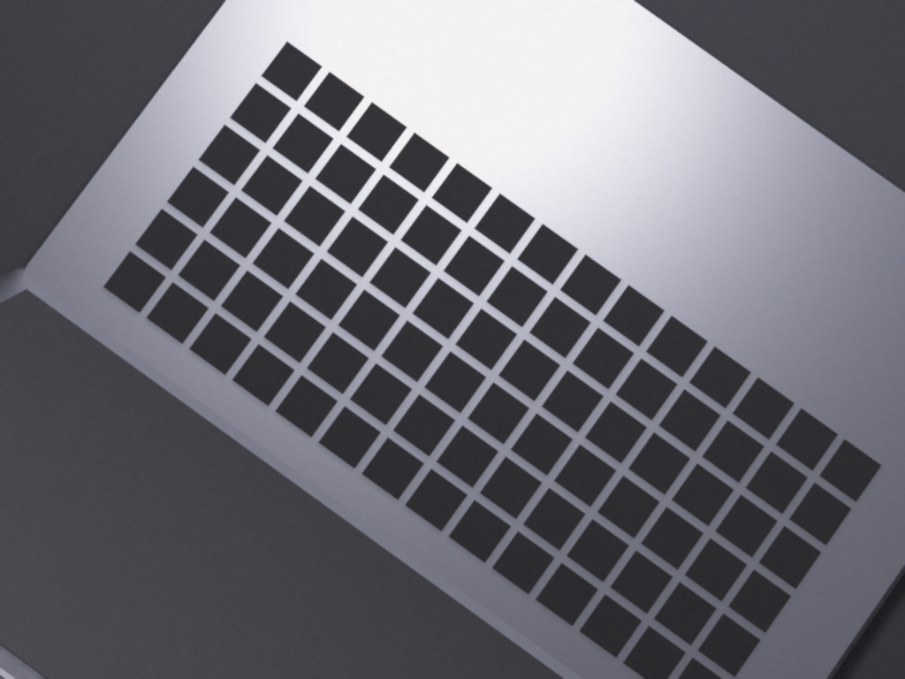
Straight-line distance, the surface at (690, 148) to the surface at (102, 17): 22.1 centimeters.
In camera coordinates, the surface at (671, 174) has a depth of 69.7 centimeters.
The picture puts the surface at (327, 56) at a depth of 69.9 centimeters.
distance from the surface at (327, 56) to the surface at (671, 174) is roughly 13.2 centimeters
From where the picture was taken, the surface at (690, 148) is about 69.8 centimeters away.
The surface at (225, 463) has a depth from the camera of 65.8 centimeters.
